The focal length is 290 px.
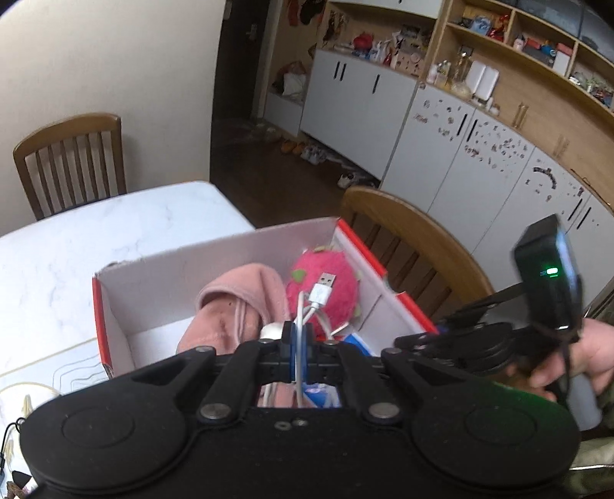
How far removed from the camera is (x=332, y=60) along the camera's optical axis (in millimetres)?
1854

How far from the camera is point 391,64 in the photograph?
1710 millimetres

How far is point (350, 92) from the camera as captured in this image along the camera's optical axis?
1853 millimetres

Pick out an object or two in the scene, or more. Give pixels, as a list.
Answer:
- white USB cable [316, 302]

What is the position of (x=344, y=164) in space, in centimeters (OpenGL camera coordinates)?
(36.8, 82.6, -232.8)

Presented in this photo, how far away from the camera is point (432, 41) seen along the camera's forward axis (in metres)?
1.24

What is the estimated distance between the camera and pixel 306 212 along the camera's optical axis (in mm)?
1814

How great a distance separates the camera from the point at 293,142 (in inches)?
95.78

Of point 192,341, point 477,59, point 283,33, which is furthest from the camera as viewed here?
point 283,33

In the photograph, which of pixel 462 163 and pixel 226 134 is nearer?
pixel 462 163

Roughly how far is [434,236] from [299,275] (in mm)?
362

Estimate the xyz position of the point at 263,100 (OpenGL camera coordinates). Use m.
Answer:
(-0.404, 1.694, -2.661)

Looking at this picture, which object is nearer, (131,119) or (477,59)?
(131,119)

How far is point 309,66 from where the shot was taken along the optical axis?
227.9 centimetres

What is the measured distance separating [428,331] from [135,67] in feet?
3.89

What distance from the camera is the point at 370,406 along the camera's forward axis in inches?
2.42

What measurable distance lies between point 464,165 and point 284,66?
6.804ft

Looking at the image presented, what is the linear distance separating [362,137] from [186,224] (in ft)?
6.03
